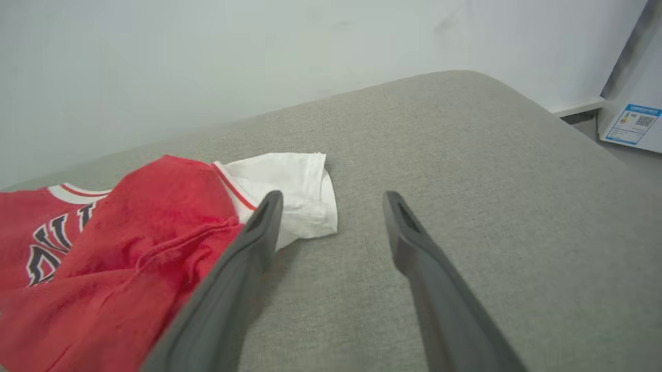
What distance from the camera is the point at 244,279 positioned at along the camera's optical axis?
7.1cm

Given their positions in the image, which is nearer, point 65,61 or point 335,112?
point 335,112

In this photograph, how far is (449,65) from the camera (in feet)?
1.861

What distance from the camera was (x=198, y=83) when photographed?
0.522 m

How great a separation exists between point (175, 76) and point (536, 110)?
619 millimetres

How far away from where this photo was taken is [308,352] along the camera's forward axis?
165mm

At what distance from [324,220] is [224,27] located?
0.452 metres

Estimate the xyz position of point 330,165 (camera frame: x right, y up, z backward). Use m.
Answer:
(0.001, 0.021, -0.279)

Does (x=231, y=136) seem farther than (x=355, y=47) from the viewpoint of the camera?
No

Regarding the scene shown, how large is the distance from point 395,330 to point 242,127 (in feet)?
1.128

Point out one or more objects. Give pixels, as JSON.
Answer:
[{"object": "white panel", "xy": [644, 77]}, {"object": "blue label", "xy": [628, 123]}]

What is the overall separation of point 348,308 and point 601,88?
0.947 m

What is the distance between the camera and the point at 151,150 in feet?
1.315

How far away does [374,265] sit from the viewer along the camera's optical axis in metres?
0.196

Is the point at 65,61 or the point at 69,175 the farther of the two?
the point at 65,61

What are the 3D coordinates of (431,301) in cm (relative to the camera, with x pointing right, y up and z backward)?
(2.7, -3.2, -6.7)

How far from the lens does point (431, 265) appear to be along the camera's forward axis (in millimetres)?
74

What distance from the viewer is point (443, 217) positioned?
8.40 inches
